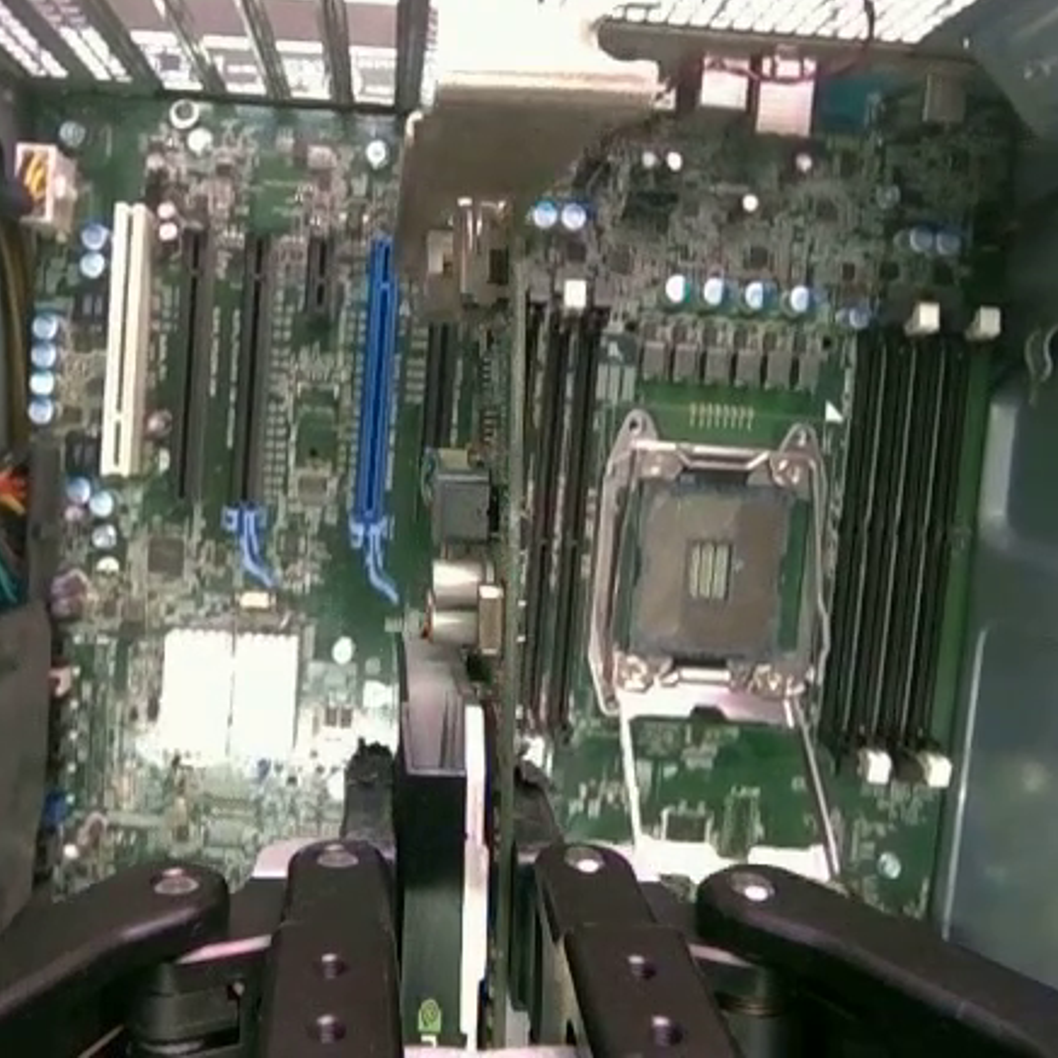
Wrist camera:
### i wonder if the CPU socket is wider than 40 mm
yes

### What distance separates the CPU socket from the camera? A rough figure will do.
about 321 mm

